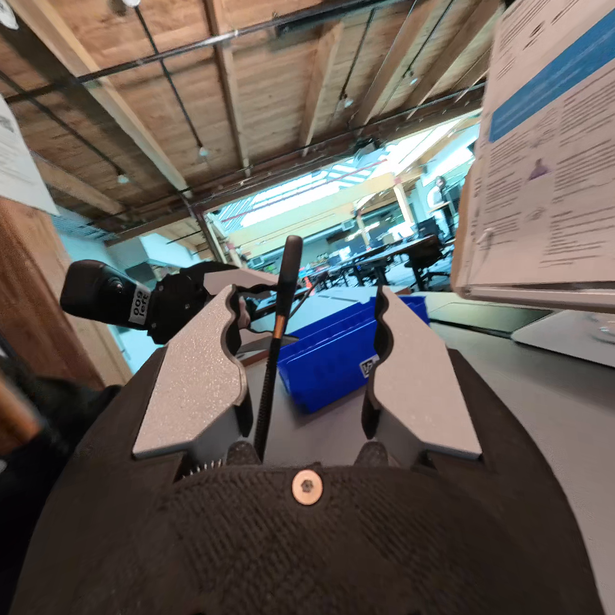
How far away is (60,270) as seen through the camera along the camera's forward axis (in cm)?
83.3

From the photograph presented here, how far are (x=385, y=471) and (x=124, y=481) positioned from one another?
54mm

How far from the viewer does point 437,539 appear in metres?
0.043

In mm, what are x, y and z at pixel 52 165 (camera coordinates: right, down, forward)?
(-3227, -1801, 3263)

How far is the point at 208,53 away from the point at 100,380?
351.7 cm

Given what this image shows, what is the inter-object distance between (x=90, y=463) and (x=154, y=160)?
15.224ft

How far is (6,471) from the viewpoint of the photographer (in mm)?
295

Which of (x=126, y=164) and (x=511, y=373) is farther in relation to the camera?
(x=126, y=164)

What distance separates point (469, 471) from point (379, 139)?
6.066 m

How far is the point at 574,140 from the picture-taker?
0.904 feet

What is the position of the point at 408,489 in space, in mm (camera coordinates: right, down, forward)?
(19, 35, 49)

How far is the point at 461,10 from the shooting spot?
11.702 feet

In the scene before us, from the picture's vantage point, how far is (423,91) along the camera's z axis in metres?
4.909

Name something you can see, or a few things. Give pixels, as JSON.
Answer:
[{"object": "braided cable", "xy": [271, 376]}]

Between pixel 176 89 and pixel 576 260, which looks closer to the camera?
pixel 576 260

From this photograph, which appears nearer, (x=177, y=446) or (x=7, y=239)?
(x=177, y=446)

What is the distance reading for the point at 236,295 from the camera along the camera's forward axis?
0.123 m

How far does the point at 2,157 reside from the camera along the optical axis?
2.578 ft
